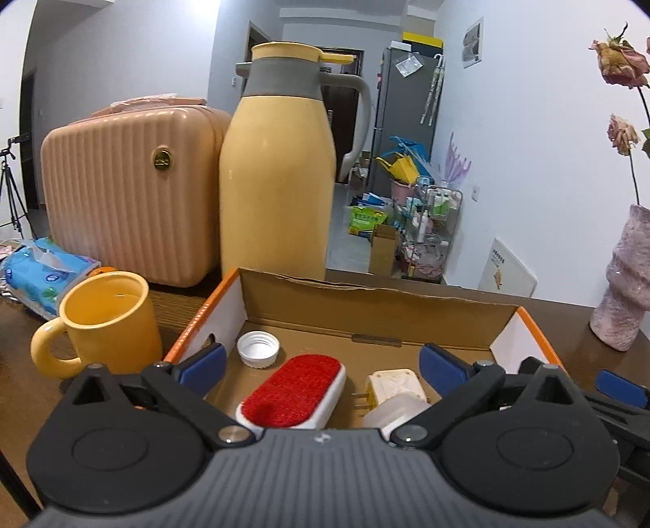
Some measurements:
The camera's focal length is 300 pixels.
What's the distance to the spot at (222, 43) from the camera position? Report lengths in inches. The depth is 80.1 in.
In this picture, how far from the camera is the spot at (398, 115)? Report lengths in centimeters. Estimated at 247.8 cm.
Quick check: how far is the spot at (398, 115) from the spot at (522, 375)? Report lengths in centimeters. About 287.4 cm.
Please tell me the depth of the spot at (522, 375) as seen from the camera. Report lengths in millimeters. 87 mm from the camera.
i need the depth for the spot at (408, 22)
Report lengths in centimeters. About 249.0 cm.
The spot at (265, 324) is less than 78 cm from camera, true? yes
